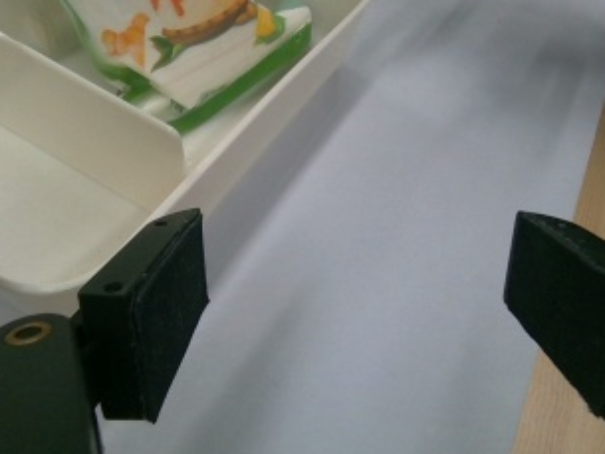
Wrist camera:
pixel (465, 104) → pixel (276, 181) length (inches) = 5.6
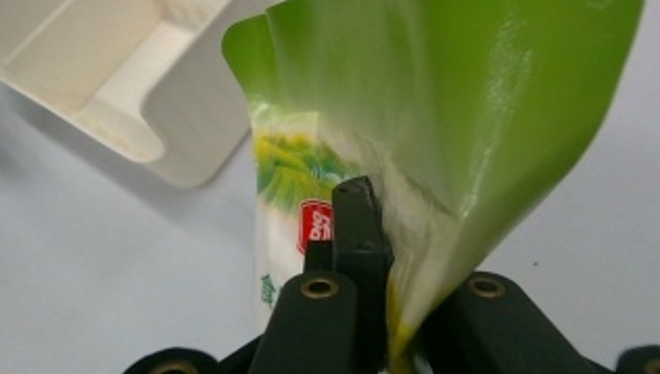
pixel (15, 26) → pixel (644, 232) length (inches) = 17.9
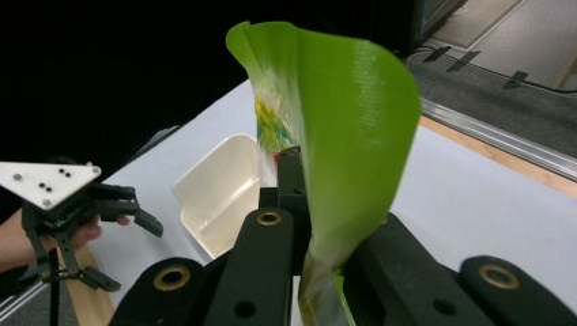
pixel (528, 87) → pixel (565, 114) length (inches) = 8.1
